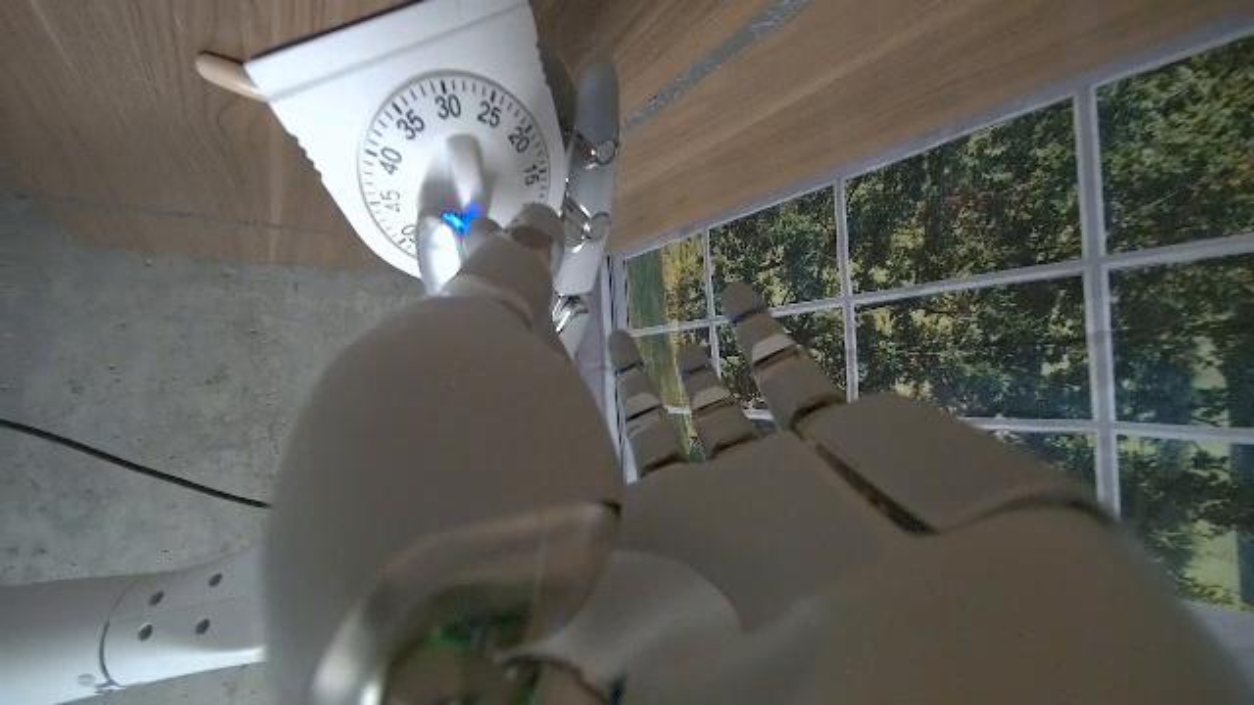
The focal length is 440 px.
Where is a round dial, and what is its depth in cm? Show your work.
Location: (451, 106)
Edges: (361, 186), (534, 122)
Apparent size = sqrt((534 - 361)^2 + (186 - 122)^2) = 184 px
Real size: about 6.2 cm
Distance from the camera = focal length * real size / apparent size = 440 * 6.2 / 184 = 14.8 cm
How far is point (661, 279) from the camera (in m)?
0.750
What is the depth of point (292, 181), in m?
0.469
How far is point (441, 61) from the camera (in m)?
0.131
